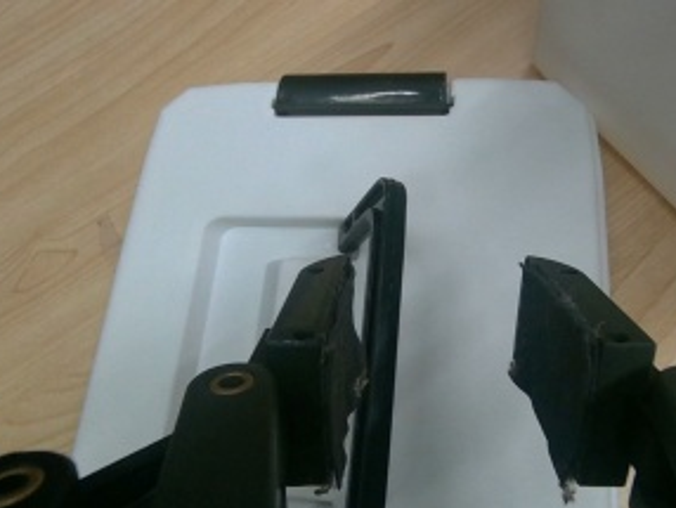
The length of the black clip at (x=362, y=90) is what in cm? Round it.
7 cm
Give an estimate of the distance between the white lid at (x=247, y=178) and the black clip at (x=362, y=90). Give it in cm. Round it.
6 cm
